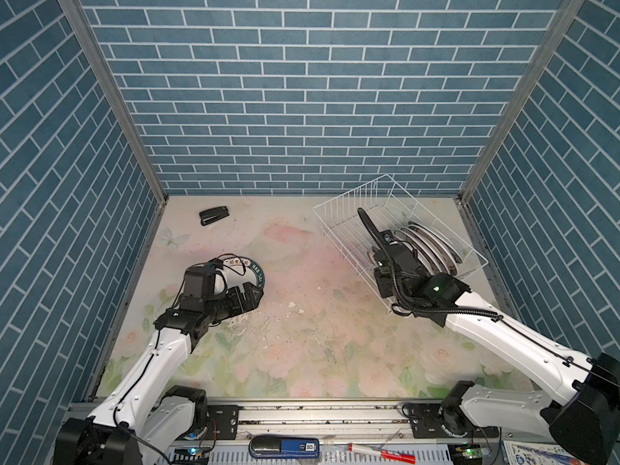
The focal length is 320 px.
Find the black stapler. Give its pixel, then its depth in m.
(207, 216), 1.130 m
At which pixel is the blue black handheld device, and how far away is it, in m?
(262, 446), 0.671 m
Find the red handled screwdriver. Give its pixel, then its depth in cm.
(388, 456), 70.6 cm
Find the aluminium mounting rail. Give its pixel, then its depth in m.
(309, 436), 0.745 m
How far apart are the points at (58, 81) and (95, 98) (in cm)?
14.6
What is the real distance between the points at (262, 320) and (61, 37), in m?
0.87
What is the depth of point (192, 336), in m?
0.59
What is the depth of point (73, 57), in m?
0.79
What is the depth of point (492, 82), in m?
0.93
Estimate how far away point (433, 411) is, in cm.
76.4
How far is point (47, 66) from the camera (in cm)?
70.3
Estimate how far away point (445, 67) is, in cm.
89.3
